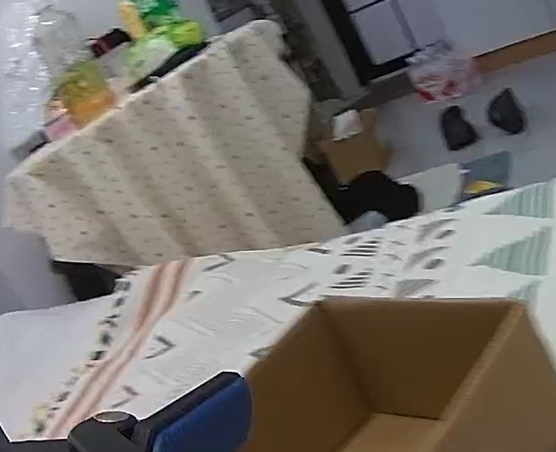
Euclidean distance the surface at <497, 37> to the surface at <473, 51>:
0.13 m.
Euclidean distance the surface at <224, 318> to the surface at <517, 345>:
0.49 m.
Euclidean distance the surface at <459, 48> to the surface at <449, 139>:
0.74 m.
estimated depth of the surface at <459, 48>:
2.61 m.
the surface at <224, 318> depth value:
0.73 m.
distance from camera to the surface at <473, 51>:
2.66 m.
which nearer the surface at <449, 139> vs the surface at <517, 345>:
The surface at <517, 345>.
